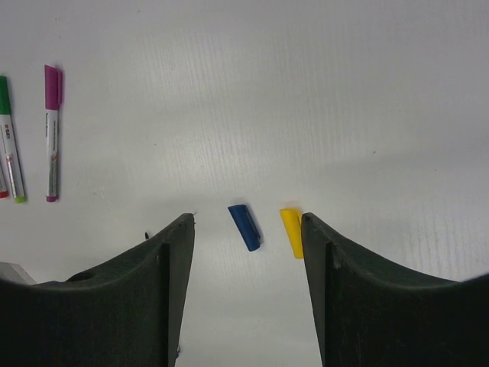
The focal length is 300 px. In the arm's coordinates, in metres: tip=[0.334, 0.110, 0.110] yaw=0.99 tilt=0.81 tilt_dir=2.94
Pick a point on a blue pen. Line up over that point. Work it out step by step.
Blue pen: at (240, 213)
Spot straight below the gripper: (291, 190)
Offset right in the image ≈ -0.040 m
Offset up in the image ≈ -0.021 m
Image right, in the arm's axes = (cos(yaw), sin(yaw)) = (cos(0.99), sin(0.99)) = (0.549, 0.836)
Image up, in the arm's axes = (-sin(yaw), cos(yaw)) = (-0.836, 0.549)
Move = offset right × image right + offset up × image up = -0.040 × (0.549, 0.836) + (-0.021) × (-0.836, 0.549) = (-0.004, -0.045) m
New position = tip + move = (0.334, 0.110) + (-0.004, -0.045) = (0.330, 0.065) m
Distance to move = √((-0.004)² + (-0.045)²) = 0.045 m
Lined up before the move (within 0.02 m)? 0.045 ≥ 0.02, so no
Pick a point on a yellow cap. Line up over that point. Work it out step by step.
Yellow cap: at (291, 214)
Spot straight below the gripper: (291, 190)
Offset right in the image ≈ 0.002 m
Offset up in the image ≈ -0.018 m
Image right, in the arm's axes = (cos(yaw), sin(yaw)) = (cos(0.99), sin(0.99)) = (0.549, 0.836)
Image up, in the arm's axes = (-sin(yaw), cos(yaw)) = (-0.836, 0.549)
Move = offset right × image right + offset up × image up = 0.002 × (0.549, 0.836) + (-0.018) × (-0.836, 0.549) = (0.016, -0.008) m
New position = tip + move = (0.334, 0.110) + (0.016, -0.008) = (0.350, 0.102) m
Distance to move = √(0.016² + (-0.008)²) = 0.018 m
Lined up before the move (within 0.02 m)? 0.018 < 0.02, so yes
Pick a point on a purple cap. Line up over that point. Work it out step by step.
Purple cap: at (53, 76)
Spot straight below the gripper: (291, 190)
Offset right in the image ≈ -0.234 m
Offset up in the image ≈ 0.103 m
Image right, in the arm's axes = (cos(yaw), sin(yaw)) = (cos(0.99), sin(0.99)) = (0.549, 0.836)
Image up, in the arm's axes = (-sin(yaw), cos(yaw)) = (-0.836, 0.549)
Move = offset right × image right + offset up × image up = -0.234 × (0.549, 0.836) + 0.103 × (-0.836, 0.549) = (-0.215, -0.139) m
New position = tip + move = (0.334, 0.110) + (-0.215, -0.139) = (0.119, -0.029) m
Distance to move = √((-0.215)² + (-0.139)²) = 0.256 m
Lined up before the move (within 0.02 m)? 0.256 ≥ 0.02, so no
